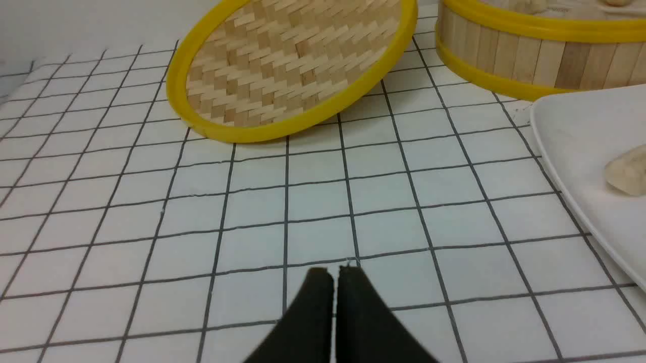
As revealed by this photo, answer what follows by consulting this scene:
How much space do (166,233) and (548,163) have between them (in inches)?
10.68

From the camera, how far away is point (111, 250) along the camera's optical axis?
32.4 cm

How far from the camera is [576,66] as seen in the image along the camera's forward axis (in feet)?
1.196

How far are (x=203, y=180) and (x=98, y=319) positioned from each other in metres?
0.132

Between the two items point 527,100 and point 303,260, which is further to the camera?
point 527,100

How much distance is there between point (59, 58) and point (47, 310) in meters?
0.411

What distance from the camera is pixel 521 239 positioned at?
0.959 ft

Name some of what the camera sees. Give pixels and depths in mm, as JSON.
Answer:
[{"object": "lid", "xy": [293, 66], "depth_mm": 460}, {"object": "steamer basket", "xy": [530, 61], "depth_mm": 379}, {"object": "plate", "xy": [581, 146], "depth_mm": 340}, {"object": "dumplings", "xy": [628, 168], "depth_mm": 295}]

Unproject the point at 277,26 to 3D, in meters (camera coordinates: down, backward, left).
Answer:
(-0.178, -0.506, 0.052)

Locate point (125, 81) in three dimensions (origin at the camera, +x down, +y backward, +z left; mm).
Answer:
(-120, -518, 225)

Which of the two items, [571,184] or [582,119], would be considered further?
[582,119]

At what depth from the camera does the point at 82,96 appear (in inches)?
19.75

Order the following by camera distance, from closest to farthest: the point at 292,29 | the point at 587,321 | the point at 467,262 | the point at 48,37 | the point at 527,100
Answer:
the point at 587,321
the point at 467,262
the point at 527,100
the point at 292,29
the point at 48,37

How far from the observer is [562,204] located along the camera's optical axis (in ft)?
1.021

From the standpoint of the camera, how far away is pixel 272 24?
0.510 m

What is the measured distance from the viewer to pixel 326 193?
13.55 inches

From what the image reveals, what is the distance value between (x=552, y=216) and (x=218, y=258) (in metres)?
0.225

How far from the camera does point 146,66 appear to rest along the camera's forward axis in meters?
0.538
